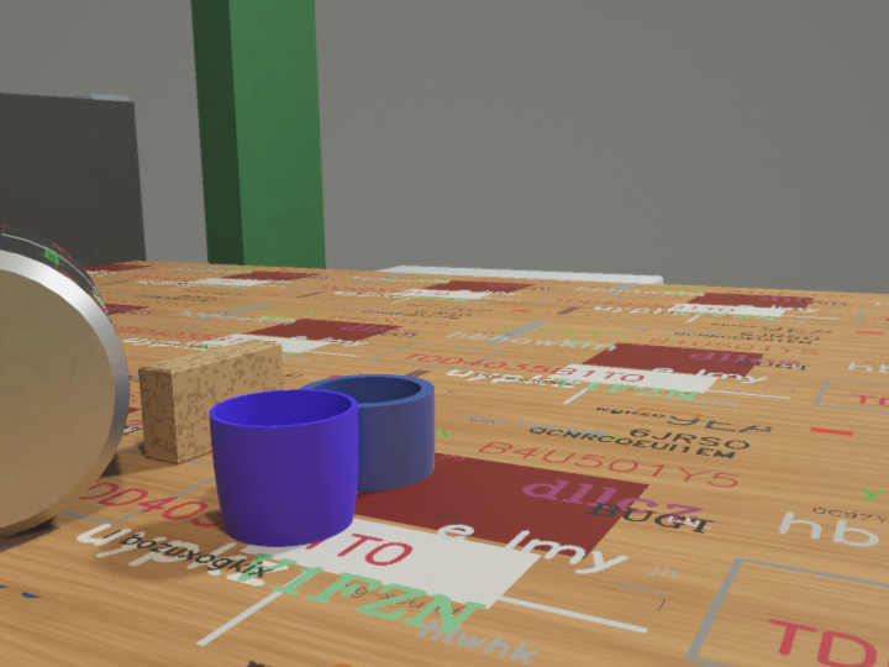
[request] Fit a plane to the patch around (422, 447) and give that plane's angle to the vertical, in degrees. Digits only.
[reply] 2
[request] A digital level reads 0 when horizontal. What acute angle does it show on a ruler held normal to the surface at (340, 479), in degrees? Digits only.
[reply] 3
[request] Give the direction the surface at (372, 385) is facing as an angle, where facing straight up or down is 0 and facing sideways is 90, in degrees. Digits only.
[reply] 90
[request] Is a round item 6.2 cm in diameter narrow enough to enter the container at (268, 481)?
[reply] No.
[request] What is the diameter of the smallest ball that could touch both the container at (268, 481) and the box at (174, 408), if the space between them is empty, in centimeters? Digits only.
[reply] 4.5
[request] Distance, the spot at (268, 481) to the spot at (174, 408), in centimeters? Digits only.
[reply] 7.8
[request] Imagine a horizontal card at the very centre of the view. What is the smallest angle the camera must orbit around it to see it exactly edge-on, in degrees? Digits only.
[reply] 10
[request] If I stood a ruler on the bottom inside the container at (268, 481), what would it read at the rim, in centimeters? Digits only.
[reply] 2.3
